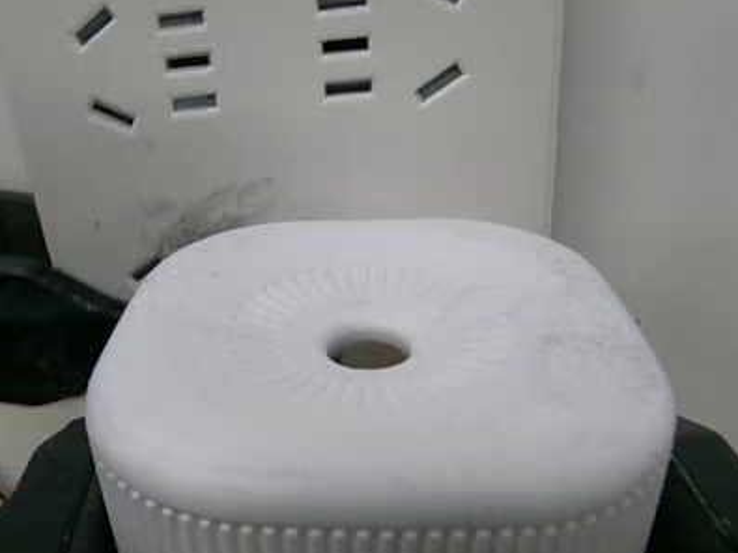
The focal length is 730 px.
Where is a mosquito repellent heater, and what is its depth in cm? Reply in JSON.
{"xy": [380, 438], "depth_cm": 6.2}
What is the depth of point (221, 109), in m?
0.104
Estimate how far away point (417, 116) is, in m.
0.102
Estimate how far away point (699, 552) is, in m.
0.068
